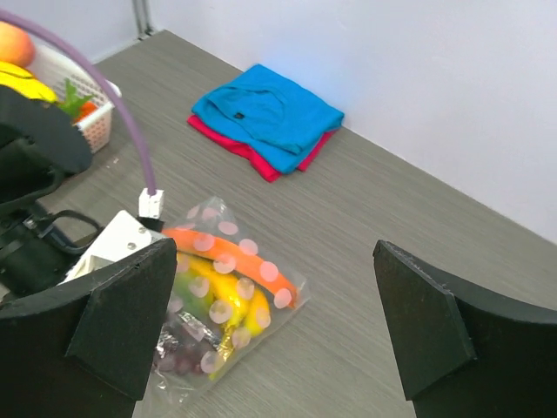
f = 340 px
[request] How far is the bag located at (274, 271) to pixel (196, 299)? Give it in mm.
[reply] 99
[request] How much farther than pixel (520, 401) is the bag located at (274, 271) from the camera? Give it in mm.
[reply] 355
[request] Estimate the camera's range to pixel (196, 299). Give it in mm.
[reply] 402
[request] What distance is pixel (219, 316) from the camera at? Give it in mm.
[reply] 395
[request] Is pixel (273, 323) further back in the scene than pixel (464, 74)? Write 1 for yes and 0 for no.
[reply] 0
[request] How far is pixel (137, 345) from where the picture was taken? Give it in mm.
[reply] 112
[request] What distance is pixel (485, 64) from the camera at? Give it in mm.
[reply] 510
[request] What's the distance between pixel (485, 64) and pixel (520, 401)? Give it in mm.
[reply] 578
